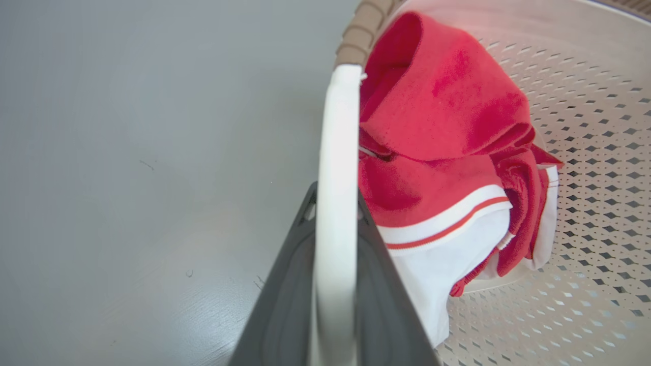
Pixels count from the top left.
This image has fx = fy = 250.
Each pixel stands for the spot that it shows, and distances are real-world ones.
- Next, the distance between point (x=551, y=61) and point (x=167, y=235). Reply in plain English.
- Looks like 38.9 centimeters.
- How far back from the lens is point (x=455, y=174)? Reply in plain English.
- I'd estimate 13.0 centimeters.
- Which is the far one, point (x=409, y=262) or point (x=560, y=158)? Reply in plain English.
- point (x=560, y=158)
- depth of point (x=214, y=273)
Reply in plain English.
- It's roughly 29.3 centimeters from the lens.
- Ranking point (x=551, y=61) and point (x=167, y=235) by distance from the camera, which comes out farther? Reply in plain English.
- Point (x=167, y=235) is further.
- Quick one: depth of point (x=118, y=86)? Reply in plain English.
- 27.5 centimeters from the camera.
